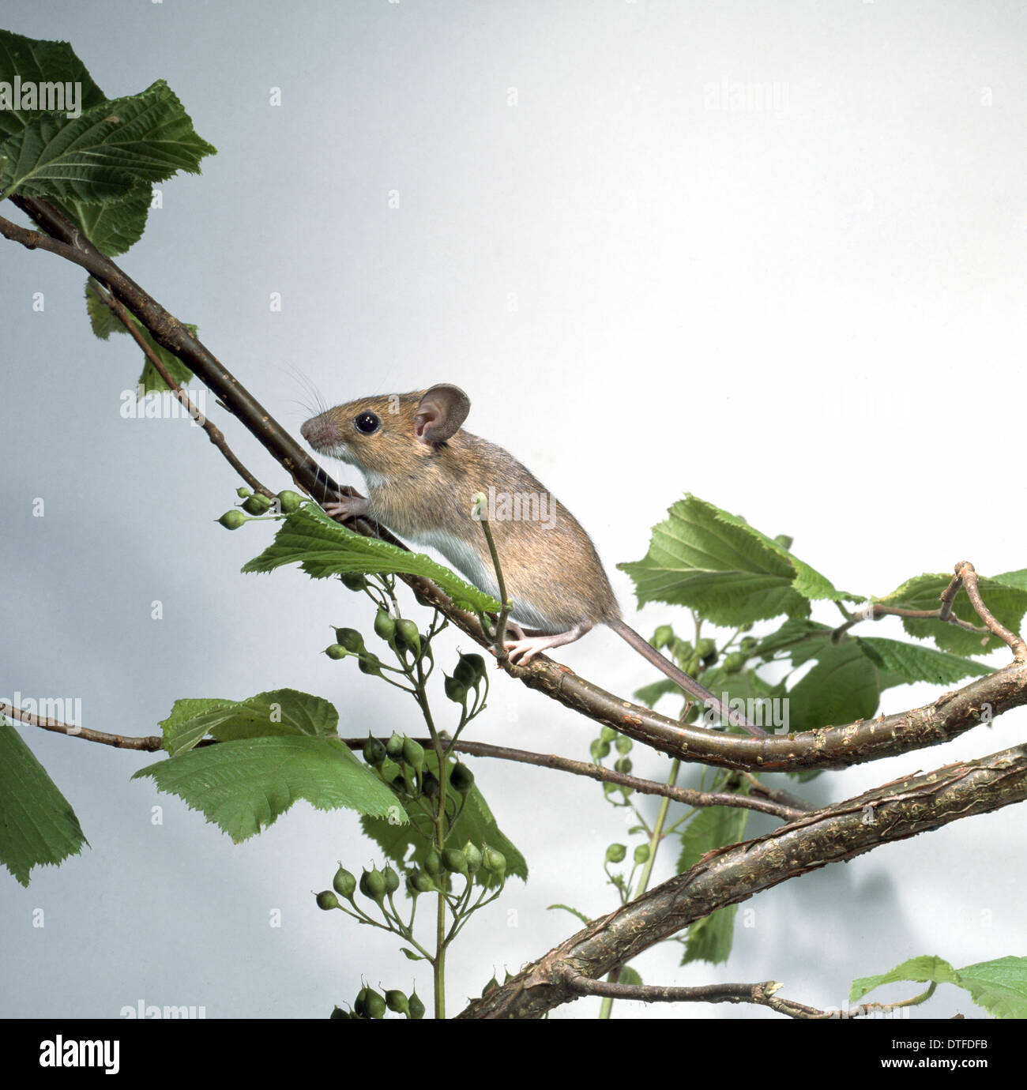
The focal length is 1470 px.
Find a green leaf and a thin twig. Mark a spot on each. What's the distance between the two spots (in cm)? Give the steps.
Green leaf: pixel (272, 782), depth: about 28.2 cm
Thin twig: pixel (181, 393), depth: about 30.6 cm
Offset in the image plane: about 8.0 cm
Depth offset = 30.6 - 28.2 = 2.4 cm
Straight-line distance = sqrt(offset in the image plane^2 + depth offset^2) = sqrt(8.0^2 + 2.4^2) = 8.4 cm
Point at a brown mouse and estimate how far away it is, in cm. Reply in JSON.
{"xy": [447, 524], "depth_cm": 35.7}
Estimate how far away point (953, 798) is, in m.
0.284
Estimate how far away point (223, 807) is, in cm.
27.6
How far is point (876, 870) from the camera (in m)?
0.458
